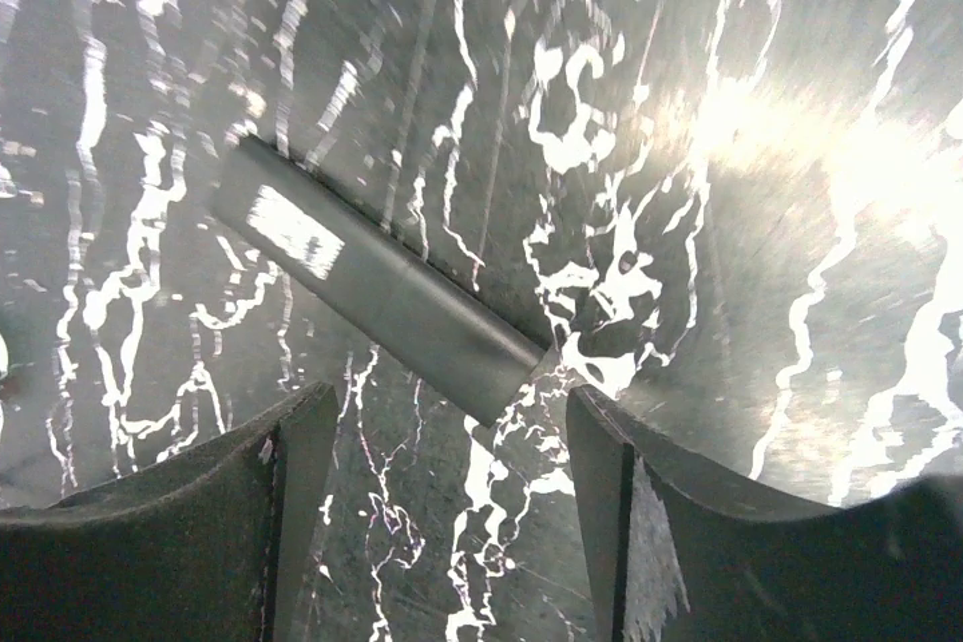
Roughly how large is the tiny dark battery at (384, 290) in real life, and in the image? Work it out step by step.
True size ≈ 15.1 cm
Edges: (225, 171), (517, 390)
Size in the image = √((517 − 225)² + (390 − 171)²) = 365 px
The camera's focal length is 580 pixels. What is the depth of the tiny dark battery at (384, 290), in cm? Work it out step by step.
Depth = focal length × true size / size in the image = 580 × 15.1 / 365 = 24.0 cm
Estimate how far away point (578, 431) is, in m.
0.133
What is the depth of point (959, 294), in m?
0.176
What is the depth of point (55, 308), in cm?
30.9
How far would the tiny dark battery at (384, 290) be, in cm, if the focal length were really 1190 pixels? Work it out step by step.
Depth = focal length × true size / size in the image = 1190 × 15.1 / 365 = 49.2 cm
